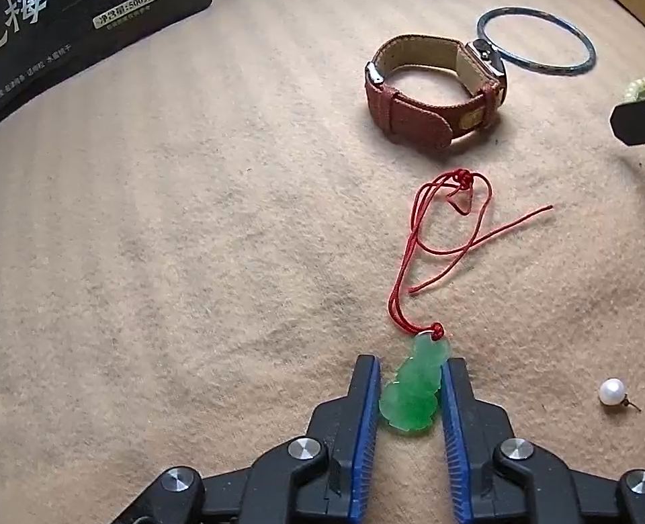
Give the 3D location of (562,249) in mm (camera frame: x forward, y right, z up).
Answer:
(130, 85, 5)

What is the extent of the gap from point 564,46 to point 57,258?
0.282 meters

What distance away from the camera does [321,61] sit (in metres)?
0.190

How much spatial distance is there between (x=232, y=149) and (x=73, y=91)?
146 mm

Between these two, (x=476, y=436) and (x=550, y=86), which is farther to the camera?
(x=550, y=86)

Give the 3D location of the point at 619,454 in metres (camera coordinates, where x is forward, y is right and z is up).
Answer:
(0.096, 0.091, -0.063)

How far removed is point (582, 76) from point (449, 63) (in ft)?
0.251

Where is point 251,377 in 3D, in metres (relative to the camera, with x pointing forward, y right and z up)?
(0.126, -0.023, -0.036)

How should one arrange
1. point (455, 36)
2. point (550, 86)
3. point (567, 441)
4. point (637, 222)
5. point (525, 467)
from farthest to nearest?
point (455, 36) → point (550, 86) → point (637, 222) → point (567, 441) → point (525, 467)

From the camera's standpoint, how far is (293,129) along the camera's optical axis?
17.0 cm

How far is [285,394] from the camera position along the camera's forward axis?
12.2 cm

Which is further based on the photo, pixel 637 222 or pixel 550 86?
pixel 550 86

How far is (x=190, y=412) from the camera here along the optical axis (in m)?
0.123

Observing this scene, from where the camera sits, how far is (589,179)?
0.465 feet

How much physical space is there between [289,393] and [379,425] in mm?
29

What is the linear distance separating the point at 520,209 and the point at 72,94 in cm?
26.1

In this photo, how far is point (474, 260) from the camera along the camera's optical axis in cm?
13.3

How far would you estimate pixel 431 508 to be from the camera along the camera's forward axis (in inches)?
3.97

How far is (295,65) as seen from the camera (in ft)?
0.626

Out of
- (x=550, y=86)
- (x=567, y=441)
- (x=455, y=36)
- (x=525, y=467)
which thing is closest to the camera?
(x=525, y=467)

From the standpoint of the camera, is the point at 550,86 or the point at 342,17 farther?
the point at 342,17

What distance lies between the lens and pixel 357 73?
183mm

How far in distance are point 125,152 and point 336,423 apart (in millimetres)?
159
